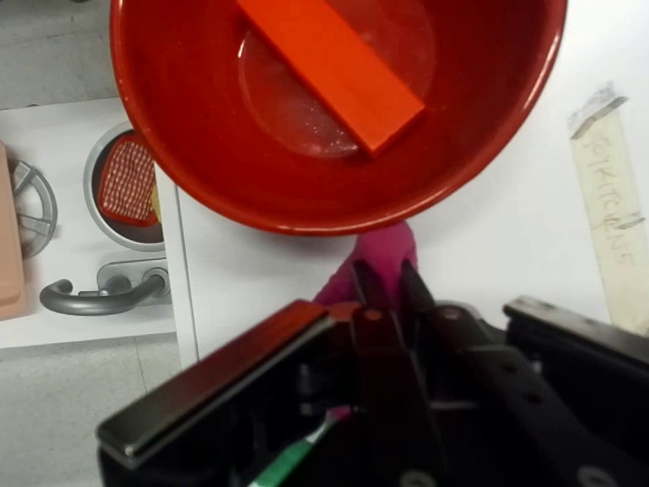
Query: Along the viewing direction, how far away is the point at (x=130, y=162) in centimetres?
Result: 60.9 centimeters.
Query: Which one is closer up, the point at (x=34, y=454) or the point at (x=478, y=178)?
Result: The point at (x=478, y=178).
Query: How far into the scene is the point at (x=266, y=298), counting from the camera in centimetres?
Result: 24.6 centimeters.
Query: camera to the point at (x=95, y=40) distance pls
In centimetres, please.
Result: 102.3 centimeters.
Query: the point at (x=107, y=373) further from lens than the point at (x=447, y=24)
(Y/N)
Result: Y.
